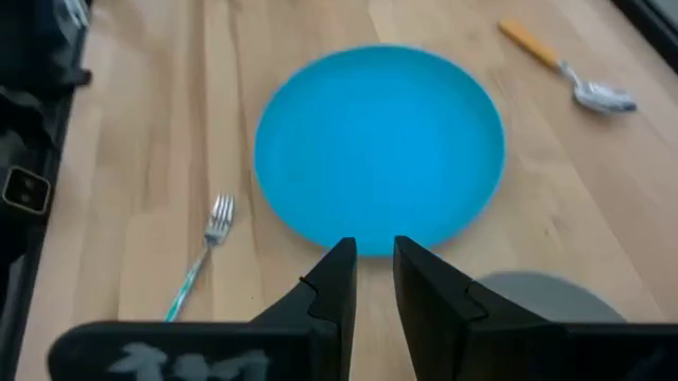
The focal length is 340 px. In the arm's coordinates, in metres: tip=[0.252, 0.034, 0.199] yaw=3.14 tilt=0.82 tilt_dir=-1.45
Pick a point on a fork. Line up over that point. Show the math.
Fork: at (219, 220)
Where the gripper would land: (383, 316)
Gap right in the picture ≈ -0.156 m
Gap up in the picture ≈ 0.091 m
Picture right, in the arm's axes = (cos(yaw), sin(yaw)) = (cos(3.14), sin(3.14)) = (-1.000, 0.002)
Picture up, in the arm's axes = (-sin(yaw), cos(yaw)) = (-0.002, -1.000)
Move = gap right * picture right + gap up * picture up = -0.156 * (-1.000, 0.002) + 0.091 * (-0.002, -1.000) = (0.156, -0.091) m
Goal = tip + move = (0.252, 0.034) + (0.156, -0.091) = (0.408, -0.057) m
Length of the move = sqrt(0.156^2 + (-0.091)^2) = 0.181 m
Lined up to begin with (within 0.02 m)? 0.181 >= 0.02, so no
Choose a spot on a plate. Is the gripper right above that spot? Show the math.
Plate: at (379, 149)
Where the gripper would land: (383, 316)
Gap right in the picture ≈ 0.005 m
Gap up in the picture ≈ 0.163 m
Picture right, in the arm's axes = (cos(yaw), sin(yaw)) = (cos(3.14), sin(3.14)) = (-1.000, 0.002)
Picture up, in the arm's axes = (-sin(yaw), cos(yaw)) = (-0.002, -1.000)
Move = gap right * picture right + gap up * picture up = 0.005 * (-1.000, 0.002) + 0.163 * (-0.002, -1.000) = (-0.005, -0.163) m
Goal = tip + move = (0.252, 0.034) + (-0.005, -0.163) = (0.247, -0.129) m
Length of the move = sqrt((-0.005)^2 + (-0.163)^2) = 0.163 m
Lined up (within 0.02 m)? 0.163 >= 0.02, so no
